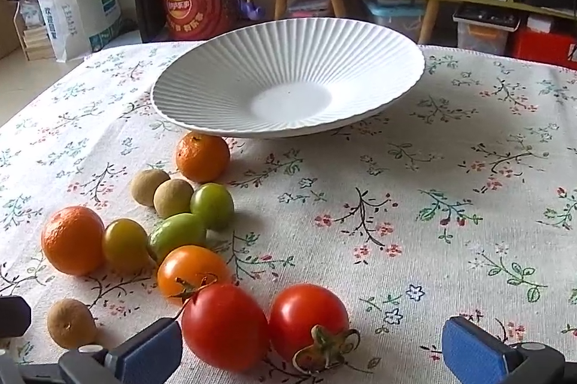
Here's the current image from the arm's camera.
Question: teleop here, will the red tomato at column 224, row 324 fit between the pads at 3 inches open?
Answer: Yes.

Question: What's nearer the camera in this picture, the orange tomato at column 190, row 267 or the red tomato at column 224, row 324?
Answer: red tomato

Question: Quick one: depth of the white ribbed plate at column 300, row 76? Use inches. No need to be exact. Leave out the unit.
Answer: 15

